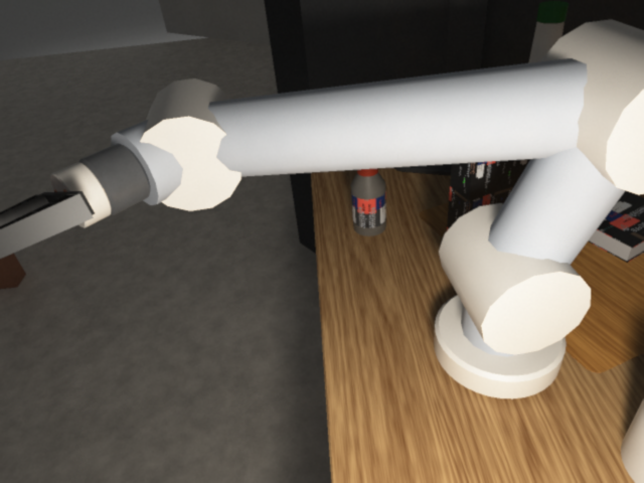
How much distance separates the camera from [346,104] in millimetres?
423

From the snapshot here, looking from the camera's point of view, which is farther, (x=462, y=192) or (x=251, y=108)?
(x=462, y=192)

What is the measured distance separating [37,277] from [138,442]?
97.7 cm

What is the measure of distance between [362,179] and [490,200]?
180 mm

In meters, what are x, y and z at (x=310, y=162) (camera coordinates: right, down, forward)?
(-0.011, -0.073, 0.451)

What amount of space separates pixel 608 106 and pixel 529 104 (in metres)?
0.05

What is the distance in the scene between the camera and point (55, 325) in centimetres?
170.7

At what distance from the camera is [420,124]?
0.40 metres

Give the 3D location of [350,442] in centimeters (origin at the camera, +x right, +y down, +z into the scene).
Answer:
(2.8, 19.4, 47.1)

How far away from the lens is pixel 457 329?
526mm

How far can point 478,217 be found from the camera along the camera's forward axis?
0.48 metres

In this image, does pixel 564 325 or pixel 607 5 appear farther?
pixel 607 5

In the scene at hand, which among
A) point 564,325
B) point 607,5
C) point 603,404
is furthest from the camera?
point 607,5

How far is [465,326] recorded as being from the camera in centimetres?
51.0

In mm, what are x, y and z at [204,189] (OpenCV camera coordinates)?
(-118, -52, 490)

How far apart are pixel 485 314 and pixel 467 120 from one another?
0.17 meters

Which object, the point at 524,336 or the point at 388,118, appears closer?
the point at 388,118

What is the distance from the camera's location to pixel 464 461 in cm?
44.6

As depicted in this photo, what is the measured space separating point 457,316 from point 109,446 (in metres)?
1.16

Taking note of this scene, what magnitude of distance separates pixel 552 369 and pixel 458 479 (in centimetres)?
14.3

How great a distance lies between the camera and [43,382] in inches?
59.30

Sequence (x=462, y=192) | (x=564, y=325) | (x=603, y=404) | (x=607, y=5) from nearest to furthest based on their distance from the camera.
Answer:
1. (x=564, y=325)
2. (x=603, y=404)
3. (x=462, y=192)
4. (x=607, y=5)

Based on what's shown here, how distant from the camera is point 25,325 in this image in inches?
67.75
